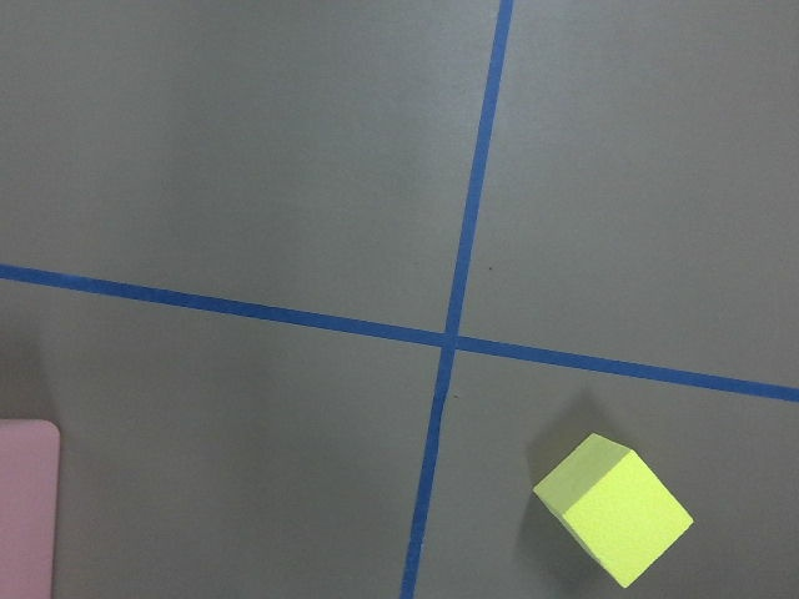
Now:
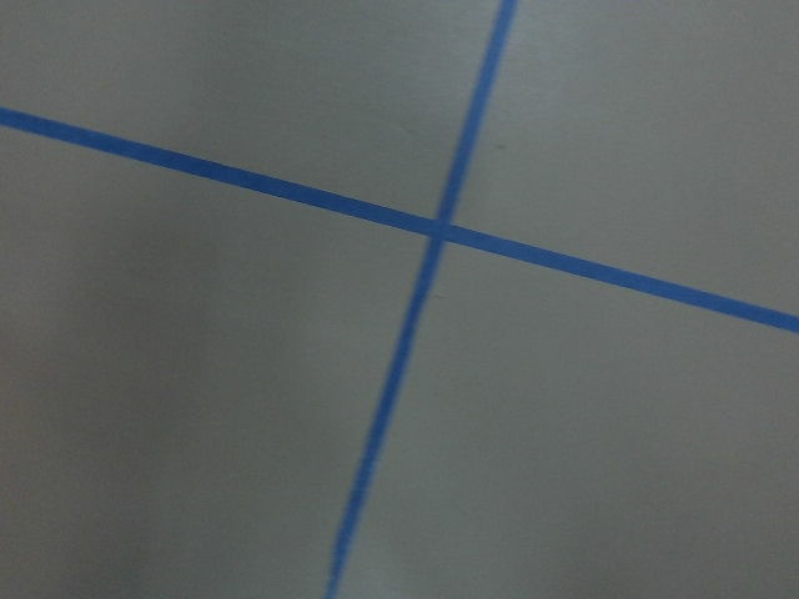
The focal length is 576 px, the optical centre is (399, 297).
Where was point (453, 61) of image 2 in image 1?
[444, 205]
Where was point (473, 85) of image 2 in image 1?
[462, 222]
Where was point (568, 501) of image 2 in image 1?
[586, 561]
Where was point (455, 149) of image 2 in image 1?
[453, 274]
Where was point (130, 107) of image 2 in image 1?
[190, 272]
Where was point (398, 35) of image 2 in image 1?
[398, 190]
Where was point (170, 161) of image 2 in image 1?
[225, 311]
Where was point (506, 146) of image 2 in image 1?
[494, 267]
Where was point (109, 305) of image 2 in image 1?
[183, 434]
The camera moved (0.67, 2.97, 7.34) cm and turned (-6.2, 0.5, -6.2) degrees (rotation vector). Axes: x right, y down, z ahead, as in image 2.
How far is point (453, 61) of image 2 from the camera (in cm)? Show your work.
Match in image 1: (444, 205)
Lens distortion: small
Without the rotation = (444, 205) rotated by (6.2, -0.5, 6.2) degrees = (453, 145)
Shift in y = 145 − 61 = 84 px
Pixels from centre = 145 − 297 = -152 px
Depth = (focal length × move down − pixels from centre × move ahead) ÷ shift = (576 × 2.97 − (-152) × 7.34) ÷ 84 = (1710.72 − (-1115.68)) ÷ 84 = 2826.4 ÷ 84 = 33.6 cm
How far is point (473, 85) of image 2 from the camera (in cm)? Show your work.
Match in image 1: (462, 222)
Lens distortion: small
Without the rotation = (462, 222) rotated by (6.2, -0.5, 6.2) degrees = (469, 165)
Shift in y = 165 − 85 = 80 px
Pixels from centre = 165 − 297 = -132 px
Depth = (focal length × move down − pixels from centre × move ahead) ÷ shift = (576 × 2.97 − (-132) × 7.34) ÷ 80 = (1710.72 − (-968.88)) ÷ 80 = 2679.6 ÷ 80 = 33.5 cm
